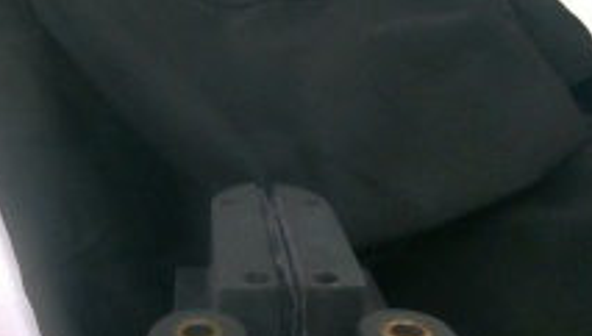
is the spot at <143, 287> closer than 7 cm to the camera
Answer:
no
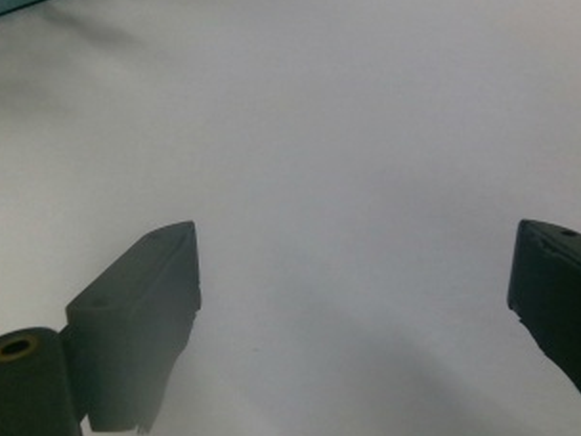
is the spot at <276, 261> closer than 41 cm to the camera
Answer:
yes
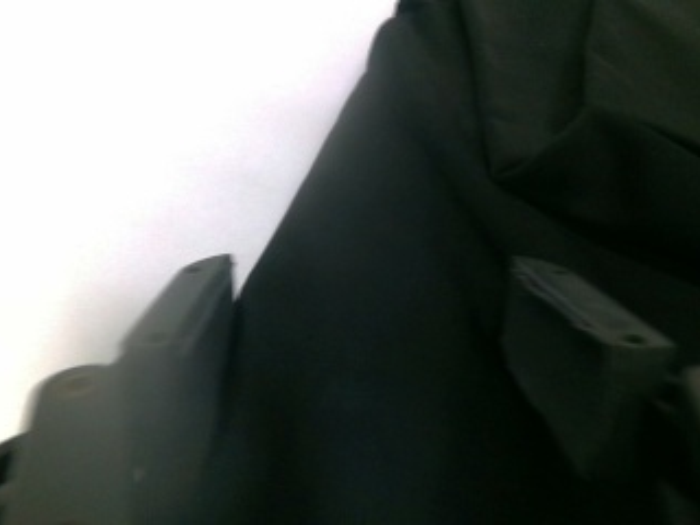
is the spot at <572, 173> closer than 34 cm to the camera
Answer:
yes
